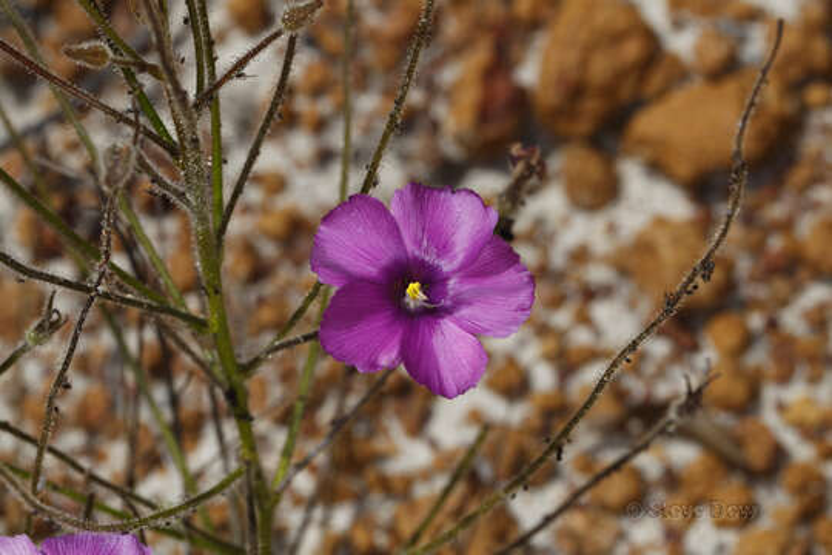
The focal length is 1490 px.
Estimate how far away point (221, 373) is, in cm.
21.8
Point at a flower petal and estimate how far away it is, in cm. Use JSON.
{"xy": [442, 224], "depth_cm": 20.0}
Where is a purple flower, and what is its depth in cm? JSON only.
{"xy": [419, 284], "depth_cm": 20.5}
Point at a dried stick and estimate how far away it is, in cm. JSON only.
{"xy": [76, 341], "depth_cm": 18.3}
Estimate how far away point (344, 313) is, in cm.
19.2
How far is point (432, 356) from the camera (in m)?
0.194
